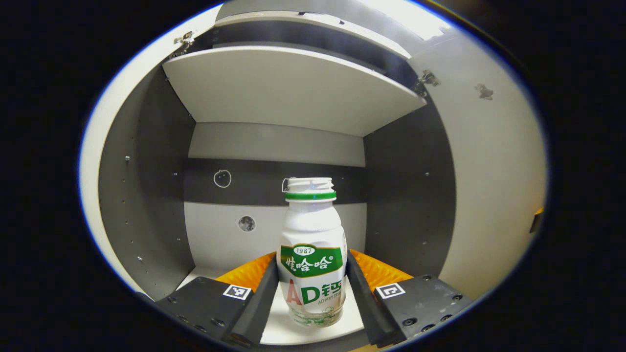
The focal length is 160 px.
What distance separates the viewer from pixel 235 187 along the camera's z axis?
0.332 metres

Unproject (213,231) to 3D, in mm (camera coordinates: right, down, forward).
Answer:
(-237, 142, 301)

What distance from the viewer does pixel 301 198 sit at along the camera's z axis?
0.335ft

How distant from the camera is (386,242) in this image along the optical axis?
1.150ft

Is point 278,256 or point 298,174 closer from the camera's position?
point 278,256

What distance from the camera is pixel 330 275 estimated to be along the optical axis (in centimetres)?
9.5

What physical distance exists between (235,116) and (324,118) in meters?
0.220

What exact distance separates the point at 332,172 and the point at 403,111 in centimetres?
25.7

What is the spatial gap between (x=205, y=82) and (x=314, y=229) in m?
0.308

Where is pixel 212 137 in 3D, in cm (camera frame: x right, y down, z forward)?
(-25.2, -11.9, 32.5)

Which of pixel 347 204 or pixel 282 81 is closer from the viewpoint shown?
pixel 282 81

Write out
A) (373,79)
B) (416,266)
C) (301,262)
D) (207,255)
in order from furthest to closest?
(207,255) > (416,266) > (373,79) > (301,262)

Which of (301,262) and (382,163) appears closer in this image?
(301,262)

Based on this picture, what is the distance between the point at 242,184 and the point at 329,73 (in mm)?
314

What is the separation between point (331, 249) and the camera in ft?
0.319

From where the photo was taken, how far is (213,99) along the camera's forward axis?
0.233m

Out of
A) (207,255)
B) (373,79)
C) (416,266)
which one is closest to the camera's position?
(373,79)

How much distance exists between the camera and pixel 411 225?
0.931 ft

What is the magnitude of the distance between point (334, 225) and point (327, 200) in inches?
0.91

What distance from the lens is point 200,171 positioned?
1.007 feet

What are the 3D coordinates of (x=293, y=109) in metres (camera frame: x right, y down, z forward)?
(-0.042, -0.175, 0.314)

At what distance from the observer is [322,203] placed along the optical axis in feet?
0.344

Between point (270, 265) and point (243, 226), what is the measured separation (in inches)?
10.04
